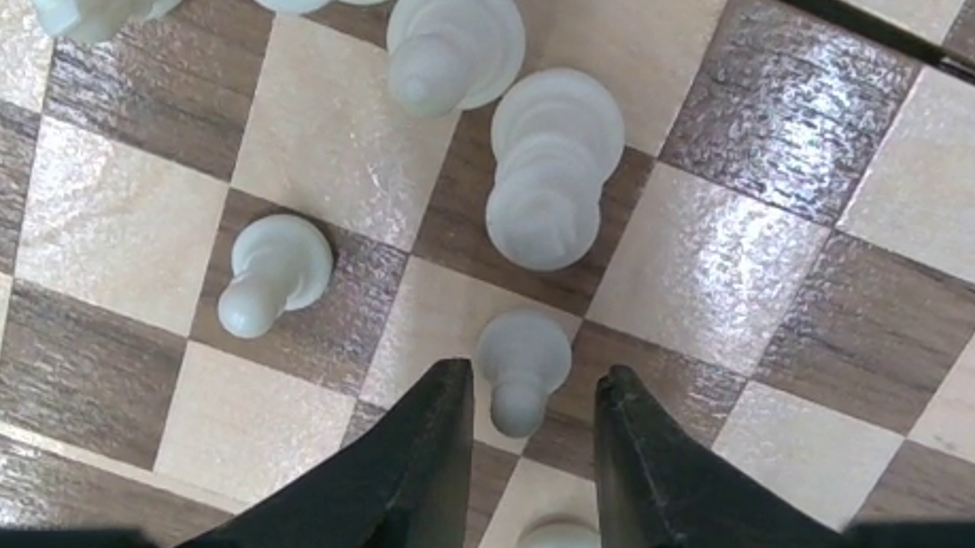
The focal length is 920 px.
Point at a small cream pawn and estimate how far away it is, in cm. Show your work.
Location: (525, 355)
Opposite edges: (491, 414), (547, 315)
Size in the image = sqrt((547 - 491)^2 + (414 - 315)^2) = 114 px
Physical size: about 1.9 cm
Depth = focal length * physical size / size in the image = 920 * 1.9 / 114 = 15.3 cm
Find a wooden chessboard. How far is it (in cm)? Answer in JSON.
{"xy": [973, 175], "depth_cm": 14.2}
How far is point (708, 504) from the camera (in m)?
0.085
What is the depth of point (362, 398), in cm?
16.1
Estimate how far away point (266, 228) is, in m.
0.144
